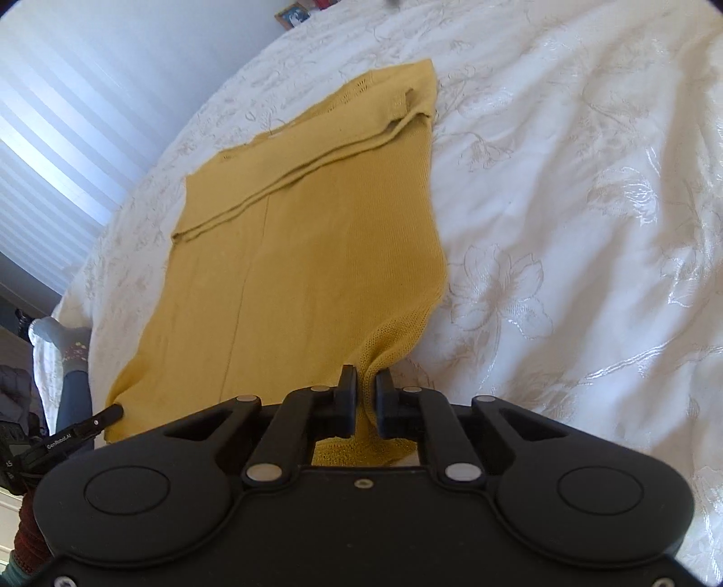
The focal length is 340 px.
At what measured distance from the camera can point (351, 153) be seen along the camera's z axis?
32.6 centimetres

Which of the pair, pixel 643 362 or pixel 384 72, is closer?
pixel 643 362

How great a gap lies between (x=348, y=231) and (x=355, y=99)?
0.232 metres

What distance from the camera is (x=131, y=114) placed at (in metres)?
1.097

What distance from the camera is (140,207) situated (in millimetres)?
676

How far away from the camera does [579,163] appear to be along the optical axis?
0.636 ft

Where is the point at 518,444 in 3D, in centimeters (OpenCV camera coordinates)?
(3.3, 3.2, 6.3)

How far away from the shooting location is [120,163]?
1.167 metres

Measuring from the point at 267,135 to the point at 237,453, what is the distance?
19.64 inches

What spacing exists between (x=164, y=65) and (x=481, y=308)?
1735 mm

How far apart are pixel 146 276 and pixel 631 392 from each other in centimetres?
60.9

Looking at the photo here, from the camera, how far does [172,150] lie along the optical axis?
740mm

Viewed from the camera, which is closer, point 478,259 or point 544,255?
point 544,255

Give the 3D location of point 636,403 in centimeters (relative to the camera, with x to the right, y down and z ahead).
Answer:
(13.1, 5.2, 11.9)

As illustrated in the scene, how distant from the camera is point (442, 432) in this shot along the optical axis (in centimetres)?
7.3

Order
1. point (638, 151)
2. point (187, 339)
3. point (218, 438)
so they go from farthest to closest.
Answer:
point (187, 339) > point (638, 151) > point (218, 438)

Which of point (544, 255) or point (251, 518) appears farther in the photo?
point (544, 255)

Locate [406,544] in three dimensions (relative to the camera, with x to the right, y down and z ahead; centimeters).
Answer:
(0.6, 3.7, 4.0)

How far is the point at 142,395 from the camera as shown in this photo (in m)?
0.305

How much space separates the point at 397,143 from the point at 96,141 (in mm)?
1557

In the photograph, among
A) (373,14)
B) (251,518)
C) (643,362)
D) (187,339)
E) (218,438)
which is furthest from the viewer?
(373,14)

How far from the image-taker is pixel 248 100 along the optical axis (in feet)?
2.028

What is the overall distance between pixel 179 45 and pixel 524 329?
1.796 meters
